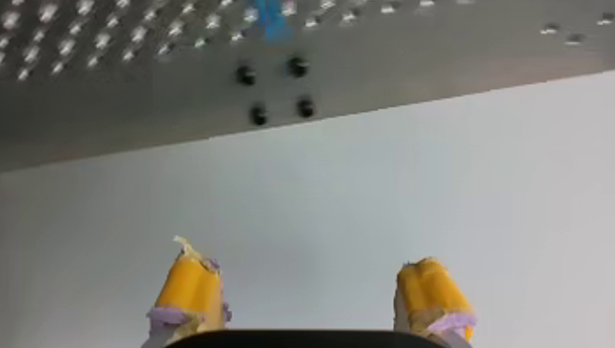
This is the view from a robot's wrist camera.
The depth of point (x=92, y=88) is 12.0 inches.
The distance from the camera to point (x=480, y=187) is 28.4 inches.
Measured from the camera, point (x=329, y=95) is 12.6 inches away.
Relative to the camera, point (x=587, y=347) sits at a depth of 25.2 inches.
A straight line from point (x=329, y=95) to point (x=257, y=227) would be 16.4 inches long.
In camera coordinates, point (x=43, y=215) has a depth of 29.7 inches.
